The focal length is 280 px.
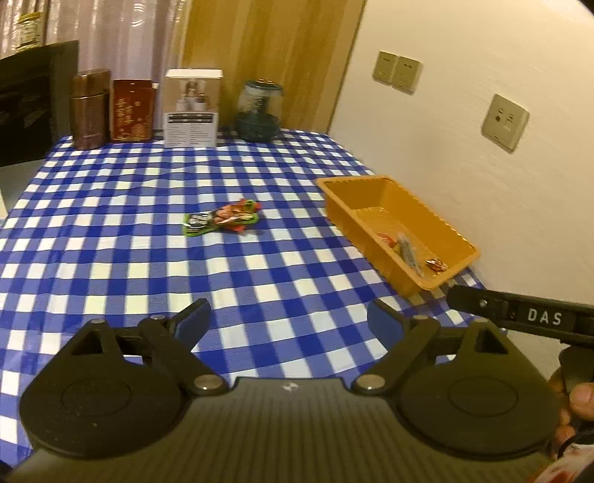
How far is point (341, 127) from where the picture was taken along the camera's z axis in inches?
33.20

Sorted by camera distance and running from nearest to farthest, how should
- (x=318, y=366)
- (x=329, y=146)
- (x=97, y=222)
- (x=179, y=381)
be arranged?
1. (x=179, y=381)
2. (x=318, y=366)
3. (x=97, y=222)
4. (x=329, y=146)

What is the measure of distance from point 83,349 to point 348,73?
936 mm

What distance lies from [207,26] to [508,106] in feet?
2.351

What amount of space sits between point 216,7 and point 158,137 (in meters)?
0.387

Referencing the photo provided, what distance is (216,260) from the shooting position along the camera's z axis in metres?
0.372

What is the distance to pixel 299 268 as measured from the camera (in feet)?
1.286

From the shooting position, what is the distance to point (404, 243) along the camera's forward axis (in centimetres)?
43.0

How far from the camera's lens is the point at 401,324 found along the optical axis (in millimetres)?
97

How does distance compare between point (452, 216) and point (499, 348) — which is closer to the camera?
point (499, 348)

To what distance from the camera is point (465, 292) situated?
0.545 feet

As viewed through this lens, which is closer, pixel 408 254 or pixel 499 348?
pixel 499 348

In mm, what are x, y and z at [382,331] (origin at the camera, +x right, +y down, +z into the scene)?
(43, 44, 116)

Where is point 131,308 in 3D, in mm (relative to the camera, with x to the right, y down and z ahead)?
(-183, 85, 278)

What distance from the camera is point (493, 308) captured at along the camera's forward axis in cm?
13.5

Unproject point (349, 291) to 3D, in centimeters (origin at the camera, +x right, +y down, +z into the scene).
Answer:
(8.3, 7.9, 37.4)

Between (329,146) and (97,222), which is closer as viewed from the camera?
(97,222)

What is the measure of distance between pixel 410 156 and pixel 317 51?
1.410 ft

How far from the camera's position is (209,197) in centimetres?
48.7

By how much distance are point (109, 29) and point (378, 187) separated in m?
1.540

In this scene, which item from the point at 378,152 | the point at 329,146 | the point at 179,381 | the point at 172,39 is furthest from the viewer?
the point at 172,39

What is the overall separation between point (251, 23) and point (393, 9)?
0.400 metres

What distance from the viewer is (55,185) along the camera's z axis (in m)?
0.403
